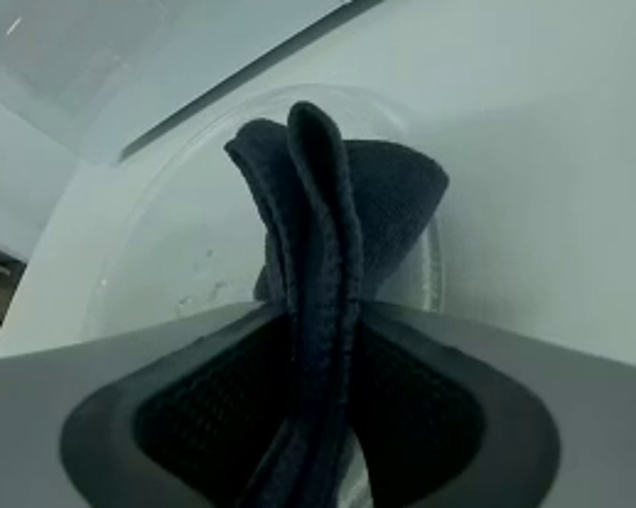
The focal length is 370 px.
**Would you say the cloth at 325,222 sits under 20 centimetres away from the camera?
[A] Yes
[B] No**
[A]

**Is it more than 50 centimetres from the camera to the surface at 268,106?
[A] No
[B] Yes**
[A]

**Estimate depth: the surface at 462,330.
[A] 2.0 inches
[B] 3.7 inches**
[B]

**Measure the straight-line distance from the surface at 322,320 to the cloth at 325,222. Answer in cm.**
2.7 centimetres

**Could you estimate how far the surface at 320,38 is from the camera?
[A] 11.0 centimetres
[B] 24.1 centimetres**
[B]

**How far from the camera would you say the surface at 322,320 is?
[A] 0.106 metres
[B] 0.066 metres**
[A]

